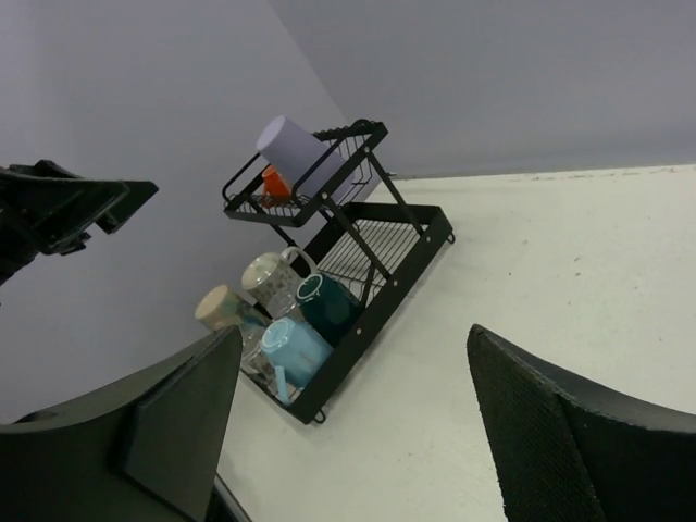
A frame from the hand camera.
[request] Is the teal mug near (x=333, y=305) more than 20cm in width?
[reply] no
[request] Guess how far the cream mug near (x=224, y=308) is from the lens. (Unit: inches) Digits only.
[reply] 27.6
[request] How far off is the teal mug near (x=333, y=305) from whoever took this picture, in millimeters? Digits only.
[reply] 615
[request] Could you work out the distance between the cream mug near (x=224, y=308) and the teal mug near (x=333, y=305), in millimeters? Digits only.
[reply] 202
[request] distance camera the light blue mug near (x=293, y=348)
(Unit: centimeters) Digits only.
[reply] 58.2
